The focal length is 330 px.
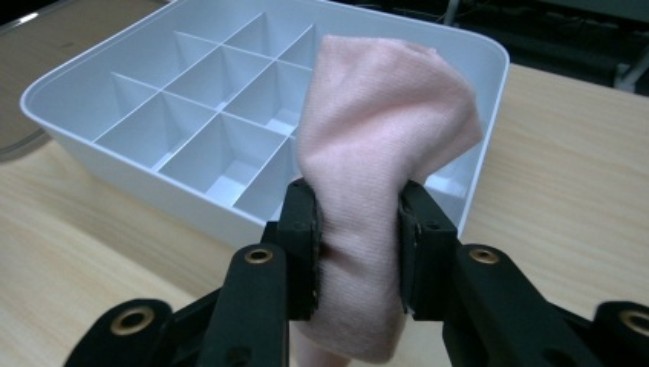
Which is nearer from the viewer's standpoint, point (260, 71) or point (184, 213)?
point (184, 213)

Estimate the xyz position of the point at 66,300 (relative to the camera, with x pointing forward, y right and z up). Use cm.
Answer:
(22.4, -17.5, -8.0)

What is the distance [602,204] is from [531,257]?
90 mm

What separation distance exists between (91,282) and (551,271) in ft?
1.074

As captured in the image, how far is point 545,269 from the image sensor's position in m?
0.237

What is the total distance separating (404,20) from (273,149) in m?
0.171

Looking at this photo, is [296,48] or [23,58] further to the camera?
[23,58]

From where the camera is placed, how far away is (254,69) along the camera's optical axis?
31.9 cm

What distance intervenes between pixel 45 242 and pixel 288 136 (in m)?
0.203

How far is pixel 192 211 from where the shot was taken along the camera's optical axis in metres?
0.214

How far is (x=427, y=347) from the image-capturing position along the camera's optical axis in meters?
0.206

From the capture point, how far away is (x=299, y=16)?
346 millimetres

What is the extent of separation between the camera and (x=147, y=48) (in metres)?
0.309

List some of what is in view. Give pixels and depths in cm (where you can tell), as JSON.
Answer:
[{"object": "folded pink cloth", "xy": [383, 144], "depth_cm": 8.5}, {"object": "bin", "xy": [98, 164]}]

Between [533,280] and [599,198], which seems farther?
[599,198]

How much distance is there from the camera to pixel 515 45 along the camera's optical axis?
5.947ft

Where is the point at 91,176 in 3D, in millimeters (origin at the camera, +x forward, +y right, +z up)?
(290, -204, 6)

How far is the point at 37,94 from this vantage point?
24.2 centimetres
